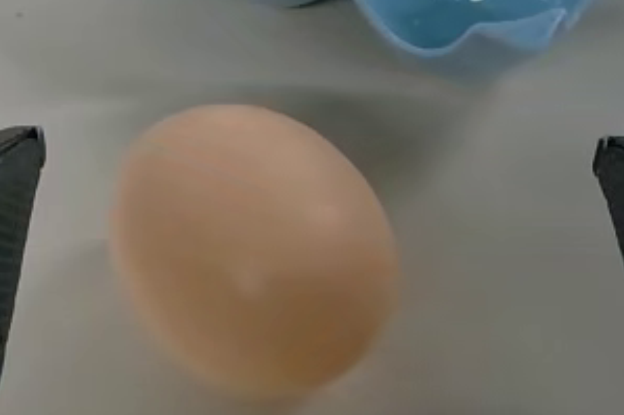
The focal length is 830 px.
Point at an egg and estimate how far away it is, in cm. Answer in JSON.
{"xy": [252, 239], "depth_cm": 11.1}
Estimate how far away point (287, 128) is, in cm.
12.7
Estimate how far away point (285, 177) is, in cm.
11.6
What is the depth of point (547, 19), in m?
0.147
